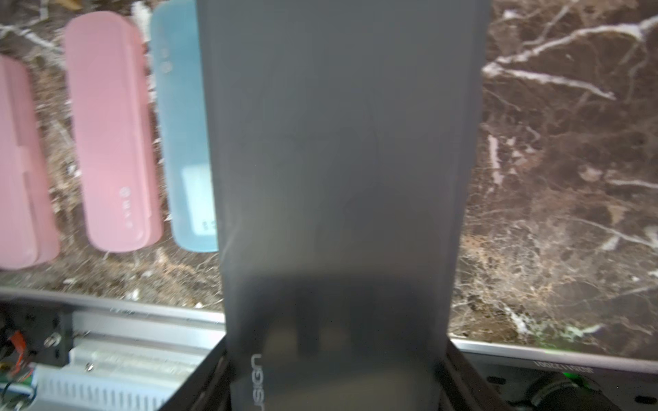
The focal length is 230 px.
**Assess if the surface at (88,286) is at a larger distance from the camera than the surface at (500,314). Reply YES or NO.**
YES

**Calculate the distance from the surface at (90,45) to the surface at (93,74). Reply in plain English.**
I get 2.6 centimetres.

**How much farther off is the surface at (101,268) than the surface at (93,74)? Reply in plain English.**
My estimate is 3.7 centimetres.

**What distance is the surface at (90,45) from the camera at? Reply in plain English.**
The camera is 22.6 centimetres from the surface at (90,45).

